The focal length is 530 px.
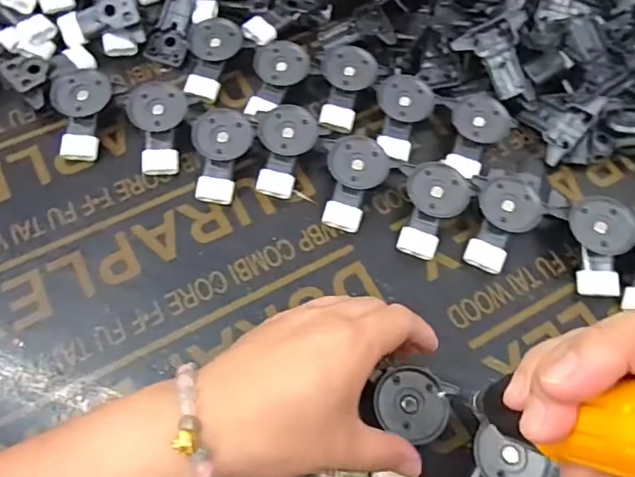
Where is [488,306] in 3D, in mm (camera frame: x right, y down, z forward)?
(119, 48, 381)

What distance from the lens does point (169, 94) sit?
0.393 metres

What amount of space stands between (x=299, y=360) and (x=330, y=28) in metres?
0.321

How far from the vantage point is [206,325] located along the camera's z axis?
14.05 inches

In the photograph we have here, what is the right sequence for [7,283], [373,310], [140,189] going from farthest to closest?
[140,189]
[7,283]
[373,310]

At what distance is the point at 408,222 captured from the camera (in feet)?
1.274

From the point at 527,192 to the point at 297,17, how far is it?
23.5 centimetres

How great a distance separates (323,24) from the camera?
0.467 m

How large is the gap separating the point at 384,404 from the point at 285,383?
8.8 cm

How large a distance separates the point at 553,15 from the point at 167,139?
1.082 ft

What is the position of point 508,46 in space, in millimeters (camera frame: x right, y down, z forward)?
(149, -150, 418)

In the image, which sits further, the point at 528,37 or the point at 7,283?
the point at 528,37

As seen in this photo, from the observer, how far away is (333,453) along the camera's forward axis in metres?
0.263

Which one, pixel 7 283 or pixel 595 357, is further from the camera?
pixel 7 283

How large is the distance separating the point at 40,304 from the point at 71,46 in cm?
21.7

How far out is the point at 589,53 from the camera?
42.6 cm

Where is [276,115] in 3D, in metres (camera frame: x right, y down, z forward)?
(-0.032, -0.093, 0.397)

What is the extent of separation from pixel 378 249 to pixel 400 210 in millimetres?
39

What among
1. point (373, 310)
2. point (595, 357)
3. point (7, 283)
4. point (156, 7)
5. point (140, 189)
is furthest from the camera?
point (156, 7)

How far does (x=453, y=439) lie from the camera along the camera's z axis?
33.7 centimetres

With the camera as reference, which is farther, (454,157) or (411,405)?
(454,157)

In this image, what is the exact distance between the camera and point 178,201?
388 millimetres

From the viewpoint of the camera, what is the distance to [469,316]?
1.237ft
